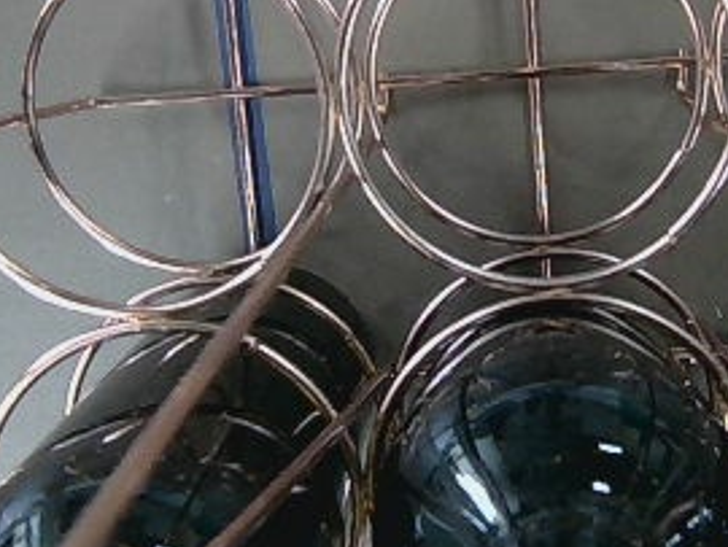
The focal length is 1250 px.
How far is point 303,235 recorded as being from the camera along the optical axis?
325mm

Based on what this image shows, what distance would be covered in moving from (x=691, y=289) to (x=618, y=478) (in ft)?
0.584

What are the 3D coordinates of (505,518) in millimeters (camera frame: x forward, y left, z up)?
(207, -23, -41)

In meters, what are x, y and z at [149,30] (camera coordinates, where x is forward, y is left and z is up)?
(0.380, 0.063, 0.072)

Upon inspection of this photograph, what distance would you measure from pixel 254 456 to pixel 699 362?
0.106 meters

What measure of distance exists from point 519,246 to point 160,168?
0.110 meters

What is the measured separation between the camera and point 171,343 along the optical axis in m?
0.289

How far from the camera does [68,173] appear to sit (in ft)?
1.281

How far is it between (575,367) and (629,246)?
15.2 cm

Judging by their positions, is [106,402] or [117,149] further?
[117,149]

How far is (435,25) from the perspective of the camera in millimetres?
369

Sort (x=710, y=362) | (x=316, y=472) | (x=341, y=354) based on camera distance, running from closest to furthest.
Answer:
(x=316, y=472)
(x=710, y=362)
(x=341, y=354)

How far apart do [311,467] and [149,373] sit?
0.041 metres

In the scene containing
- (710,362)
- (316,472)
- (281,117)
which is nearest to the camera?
(316,472)

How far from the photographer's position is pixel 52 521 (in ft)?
0.748

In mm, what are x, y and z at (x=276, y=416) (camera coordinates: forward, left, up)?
(264, 18, -30)

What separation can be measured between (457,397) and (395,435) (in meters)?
0.023

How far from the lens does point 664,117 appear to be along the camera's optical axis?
36.5 cm

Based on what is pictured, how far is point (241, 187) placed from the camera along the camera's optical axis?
1.262ft

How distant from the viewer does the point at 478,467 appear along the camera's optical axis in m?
0.219

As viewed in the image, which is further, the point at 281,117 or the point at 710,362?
the point at 281,117

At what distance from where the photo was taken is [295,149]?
381 millimetres
